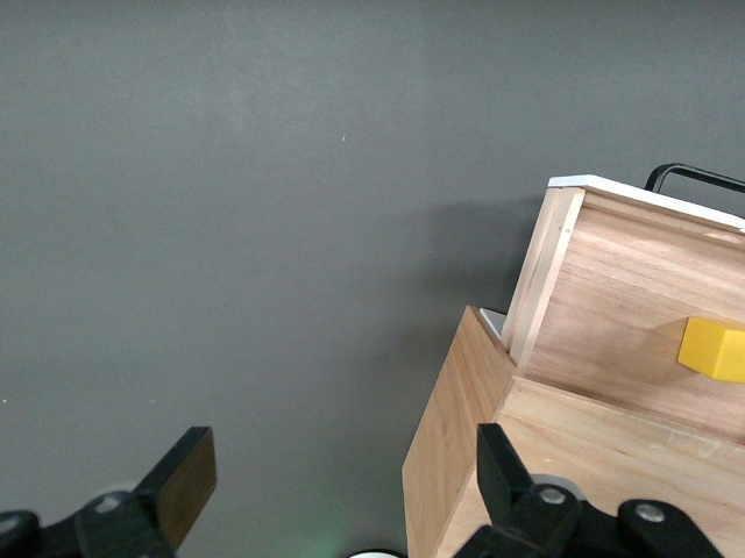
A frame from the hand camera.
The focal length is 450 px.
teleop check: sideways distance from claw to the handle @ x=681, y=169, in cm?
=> 28.0 cm to the right.
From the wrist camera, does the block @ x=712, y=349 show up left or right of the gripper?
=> Right.
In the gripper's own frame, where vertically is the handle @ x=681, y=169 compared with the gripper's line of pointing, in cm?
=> 14.3 cm up.
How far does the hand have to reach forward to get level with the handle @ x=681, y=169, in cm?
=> 24.5 cm.
